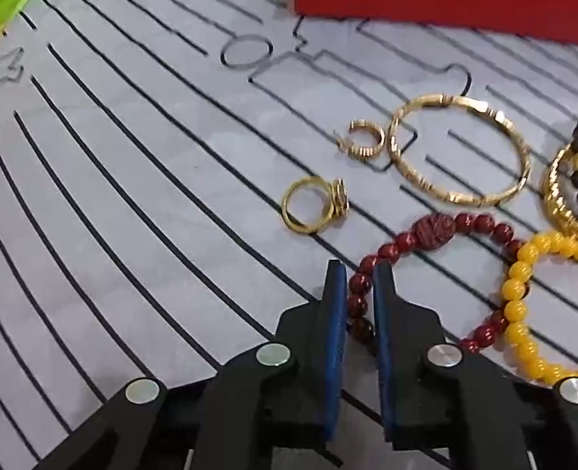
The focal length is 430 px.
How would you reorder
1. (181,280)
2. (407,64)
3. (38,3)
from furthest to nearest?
(38,3)
(407,64)
(181,280)

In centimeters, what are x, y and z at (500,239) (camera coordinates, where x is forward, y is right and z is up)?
(14.4, 7.7, -0.3)

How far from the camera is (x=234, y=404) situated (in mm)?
70

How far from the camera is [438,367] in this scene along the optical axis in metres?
0.074

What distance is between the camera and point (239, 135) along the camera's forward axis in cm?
17.1

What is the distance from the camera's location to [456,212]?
0.499ft

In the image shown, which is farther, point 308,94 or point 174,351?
point 308,94

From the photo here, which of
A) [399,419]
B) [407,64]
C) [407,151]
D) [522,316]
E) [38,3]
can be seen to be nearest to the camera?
[399,419]

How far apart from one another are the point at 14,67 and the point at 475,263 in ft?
0.837

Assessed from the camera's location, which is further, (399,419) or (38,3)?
(38,3)

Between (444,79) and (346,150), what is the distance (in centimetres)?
6.6

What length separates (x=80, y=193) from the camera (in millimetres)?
161

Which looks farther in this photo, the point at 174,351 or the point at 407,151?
the point at 407,151

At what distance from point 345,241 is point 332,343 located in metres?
0.067

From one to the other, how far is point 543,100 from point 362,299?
0.137 metres

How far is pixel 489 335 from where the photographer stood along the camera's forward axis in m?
0.125

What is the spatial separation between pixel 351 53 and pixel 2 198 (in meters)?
0.179

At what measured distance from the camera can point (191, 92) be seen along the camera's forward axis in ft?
0.599

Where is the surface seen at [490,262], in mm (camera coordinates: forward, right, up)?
(143, 72, -12)

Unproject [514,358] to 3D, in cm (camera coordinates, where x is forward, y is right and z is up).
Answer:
(12.6, 7.3, -4.5)

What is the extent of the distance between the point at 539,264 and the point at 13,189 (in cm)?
21.9

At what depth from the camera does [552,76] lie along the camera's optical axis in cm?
18.1

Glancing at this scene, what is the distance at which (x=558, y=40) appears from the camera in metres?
0.192
